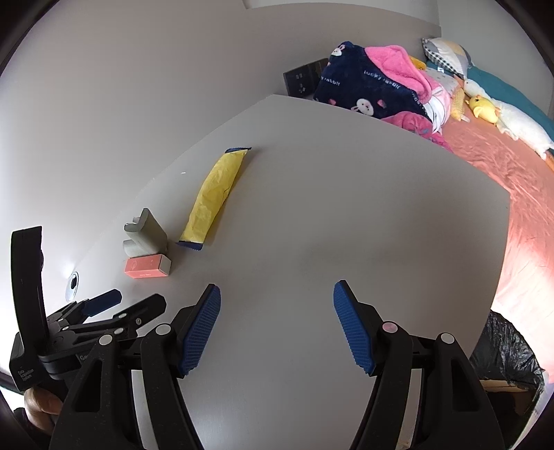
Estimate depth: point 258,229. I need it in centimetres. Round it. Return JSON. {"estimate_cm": 22}
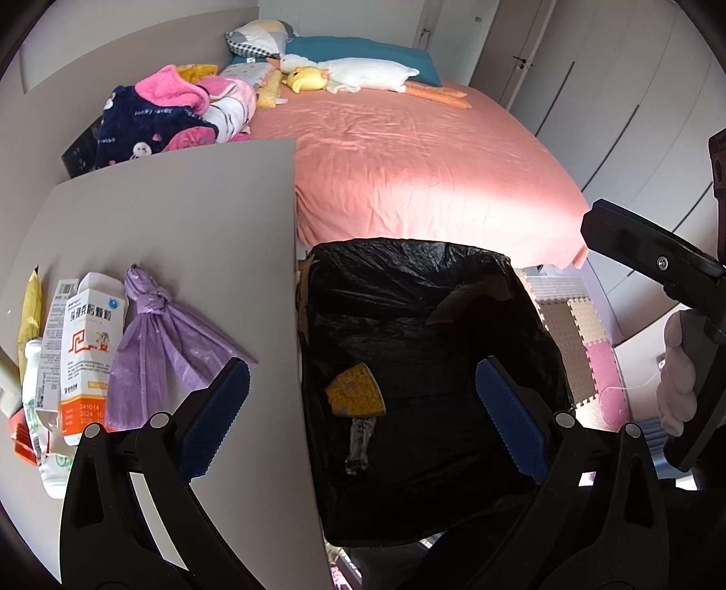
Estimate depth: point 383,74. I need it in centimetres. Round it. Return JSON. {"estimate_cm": 115}
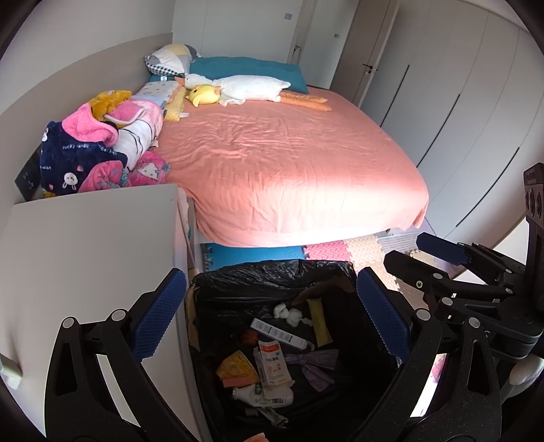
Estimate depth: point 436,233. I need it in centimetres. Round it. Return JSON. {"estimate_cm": 157}
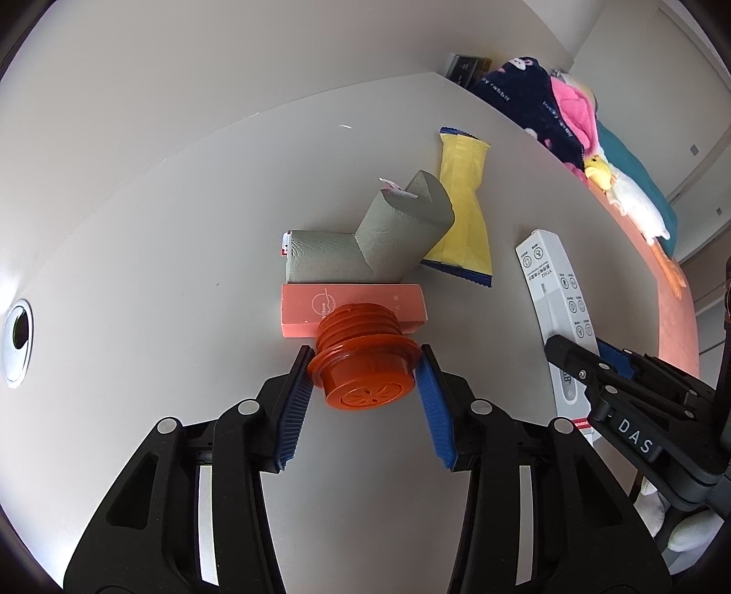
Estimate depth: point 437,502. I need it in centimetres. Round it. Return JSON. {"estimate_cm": 11}
